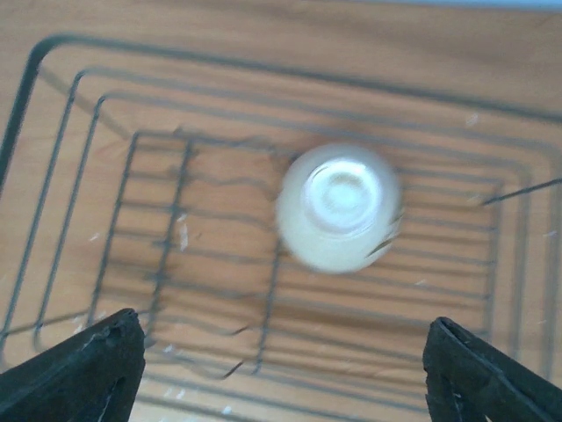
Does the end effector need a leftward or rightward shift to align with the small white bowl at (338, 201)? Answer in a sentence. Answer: Relative to the gripper, the small white bowl at (338, 201) is on the right.
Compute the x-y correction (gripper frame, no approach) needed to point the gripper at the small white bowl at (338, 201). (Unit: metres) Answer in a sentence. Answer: Move the gripper 0.039 metres to the right and 0.041 metres down.
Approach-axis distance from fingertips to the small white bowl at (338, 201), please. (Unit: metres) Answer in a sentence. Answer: The remaining forward travel before the fingers are even with the small white bowl at (338, 201) is 0.161 metres.
